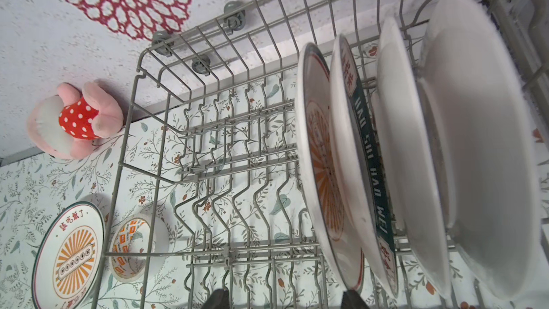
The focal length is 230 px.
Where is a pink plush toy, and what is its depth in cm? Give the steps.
Location: (68, 120)
Endpoints: (53, 96), (91, 141)
Size in the image = √((91 - 53)² + (141 - 96)²) = 59 px
True size ≈ 11.1 cm
Distance from the camera = focal length · true size / size in the image = 230 · 11.1 / 59 = 43.3 cm
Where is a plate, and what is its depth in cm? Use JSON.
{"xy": [68, 258], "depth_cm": 41.0}
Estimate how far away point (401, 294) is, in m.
0.220
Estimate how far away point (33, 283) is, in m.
0.401
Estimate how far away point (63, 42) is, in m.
0.356
